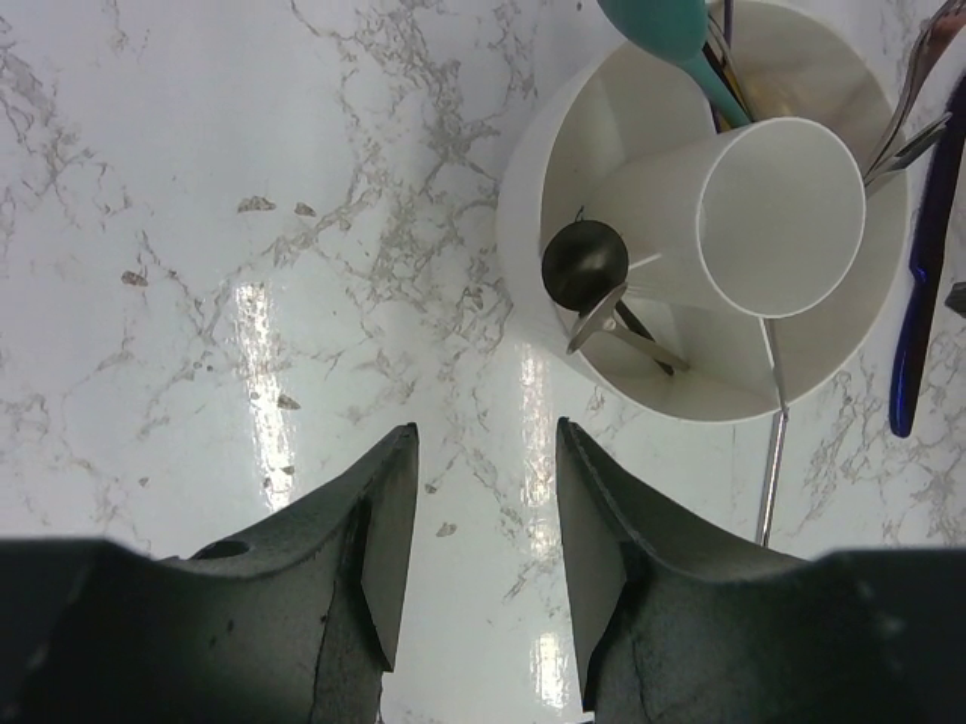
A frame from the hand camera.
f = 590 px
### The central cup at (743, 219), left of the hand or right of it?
Relative to the end effector, the central cup at (743, 219) falls on the right.

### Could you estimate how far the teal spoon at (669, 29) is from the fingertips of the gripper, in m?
The straight-line distance between the gripper tips and the teal spoon at (669, 29) is 0.115 m.

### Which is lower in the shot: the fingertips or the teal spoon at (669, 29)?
The fingertips are lower in the shot.

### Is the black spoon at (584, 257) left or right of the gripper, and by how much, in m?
The left-right offset of the black spoon at (584, 257) with respect to the end effector is 0.032 m right.

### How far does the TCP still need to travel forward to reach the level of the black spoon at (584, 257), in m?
Measured along the approach axis, the fingertips are short of the black spoon at (584, 257) by 0.070 m.

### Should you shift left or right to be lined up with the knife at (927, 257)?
To line up with the knife at (927, 257), the gripper must shift right.

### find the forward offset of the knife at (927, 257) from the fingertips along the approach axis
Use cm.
The forward offset of the knife at (927, 257) from the gripper's fingertips along the approach axis is 18.2 cm.

